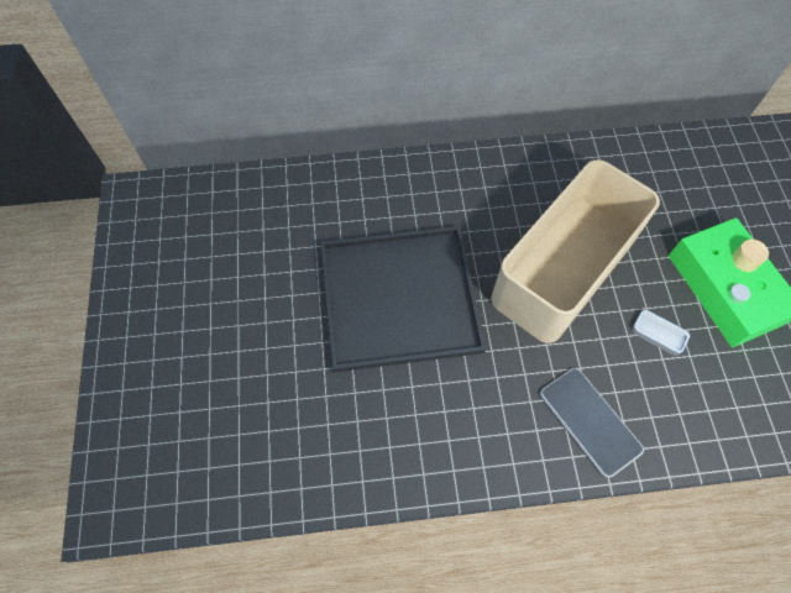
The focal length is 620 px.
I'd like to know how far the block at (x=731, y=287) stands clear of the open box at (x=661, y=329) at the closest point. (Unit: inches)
roughly 2.2 inches
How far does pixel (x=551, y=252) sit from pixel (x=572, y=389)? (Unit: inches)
roughly 9.0 inches
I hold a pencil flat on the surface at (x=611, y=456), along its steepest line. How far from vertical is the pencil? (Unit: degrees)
roughly 90 deg
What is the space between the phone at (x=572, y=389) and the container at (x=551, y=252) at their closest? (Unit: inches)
roughly 1.9 inches
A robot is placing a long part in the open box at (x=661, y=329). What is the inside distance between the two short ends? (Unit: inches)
roughly 2.8 inches
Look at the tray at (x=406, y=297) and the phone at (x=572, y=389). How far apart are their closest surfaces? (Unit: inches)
roughly 3.8 inches
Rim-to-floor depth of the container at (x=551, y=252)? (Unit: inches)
roughly 4.0 inches
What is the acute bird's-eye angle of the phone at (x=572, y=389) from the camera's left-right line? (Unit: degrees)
roughly 57 deg
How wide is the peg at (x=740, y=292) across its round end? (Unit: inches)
roughly 1.0 inches
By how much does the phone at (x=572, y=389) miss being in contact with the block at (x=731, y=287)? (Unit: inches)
roughly 8.6 inches
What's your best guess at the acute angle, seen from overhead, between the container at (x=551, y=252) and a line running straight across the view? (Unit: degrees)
roughly 50 deg
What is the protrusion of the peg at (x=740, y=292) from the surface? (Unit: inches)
roughly 0.5 inches
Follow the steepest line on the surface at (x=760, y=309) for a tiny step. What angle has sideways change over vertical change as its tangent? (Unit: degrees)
roughly 90 deg
